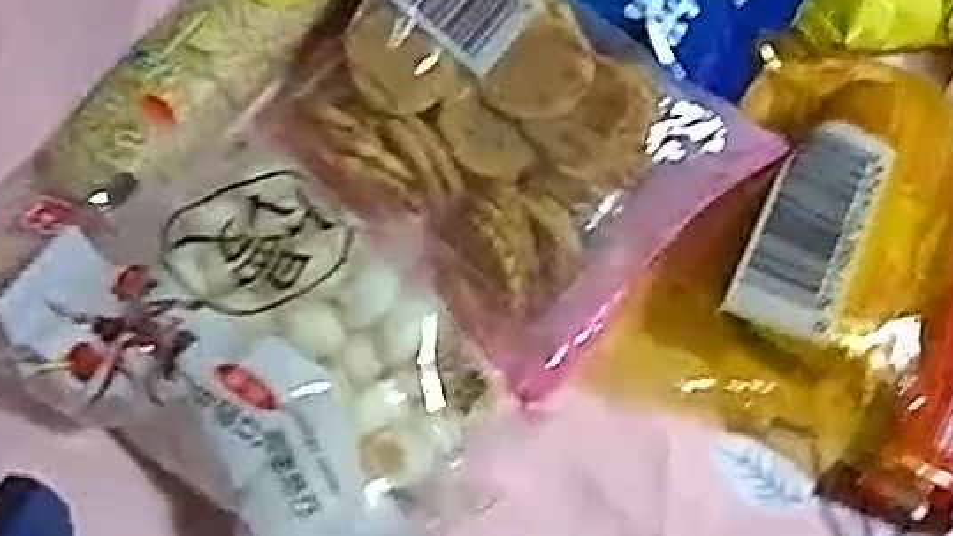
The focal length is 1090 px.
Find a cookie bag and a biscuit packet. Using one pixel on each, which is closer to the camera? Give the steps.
Cookie bag: pixel (230, 321), depth ≈ 20.3 cm
Biscuit packet: pixel (467, 107), depth ≈ 24.5 cm
Compare the depths: 20.3 < 24.5
Closer: cookie bag
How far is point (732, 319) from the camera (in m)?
0.254
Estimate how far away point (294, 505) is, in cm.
19.2
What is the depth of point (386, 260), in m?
0.223
